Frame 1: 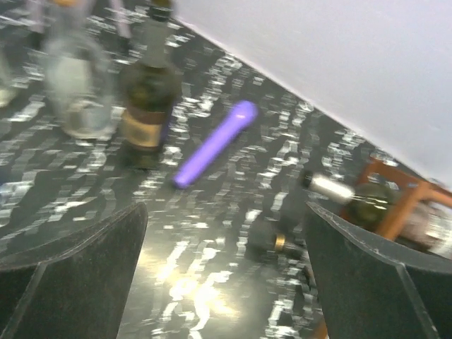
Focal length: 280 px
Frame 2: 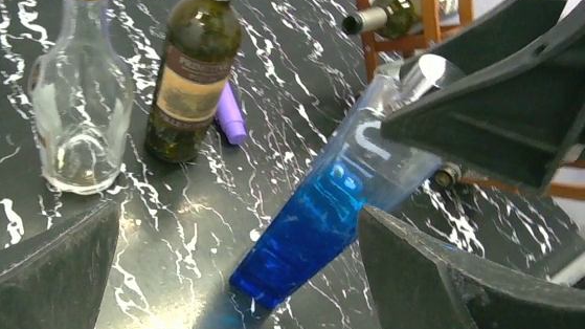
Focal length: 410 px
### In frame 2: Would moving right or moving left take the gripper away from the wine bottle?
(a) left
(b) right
b

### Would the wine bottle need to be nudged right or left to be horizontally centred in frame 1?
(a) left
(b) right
b

